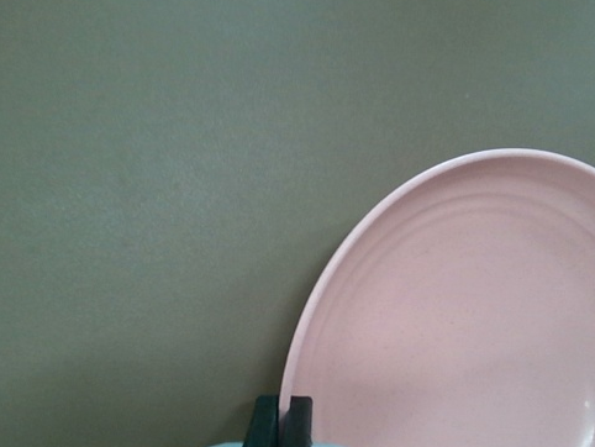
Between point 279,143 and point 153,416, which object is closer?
point 153,416

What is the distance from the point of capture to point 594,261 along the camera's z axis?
196mm

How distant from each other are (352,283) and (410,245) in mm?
28

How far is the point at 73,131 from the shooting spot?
171 millimetres

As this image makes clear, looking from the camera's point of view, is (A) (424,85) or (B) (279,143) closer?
(B) (279,143)

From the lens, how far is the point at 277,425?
0.476 feet

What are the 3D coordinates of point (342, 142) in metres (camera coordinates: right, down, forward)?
(0.018, -0.033, 0.196)

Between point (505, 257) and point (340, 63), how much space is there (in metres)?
0.10

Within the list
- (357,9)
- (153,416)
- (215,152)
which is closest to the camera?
(153,416)

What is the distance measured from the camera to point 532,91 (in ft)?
0.74

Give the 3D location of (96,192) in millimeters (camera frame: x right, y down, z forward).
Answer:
(-70, -11, 170)

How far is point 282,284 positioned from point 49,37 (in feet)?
0.40

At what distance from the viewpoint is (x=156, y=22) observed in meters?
0.18

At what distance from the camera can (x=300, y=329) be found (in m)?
0.16

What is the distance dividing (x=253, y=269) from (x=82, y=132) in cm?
7.8

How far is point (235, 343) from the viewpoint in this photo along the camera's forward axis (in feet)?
0.57

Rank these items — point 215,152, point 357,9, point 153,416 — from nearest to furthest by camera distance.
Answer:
point 153,416 < point 215,152 < point 357,9

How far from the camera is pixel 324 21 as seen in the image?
0.20 metres

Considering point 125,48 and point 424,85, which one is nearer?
point 125,48

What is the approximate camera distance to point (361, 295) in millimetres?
173

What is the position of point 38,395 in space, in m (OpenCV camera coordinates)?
(-0.084, 0.056, 0.155)

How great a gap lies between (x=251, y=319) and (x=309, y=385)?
3.3 cm

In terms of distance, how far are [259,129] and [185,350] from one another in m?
0.09
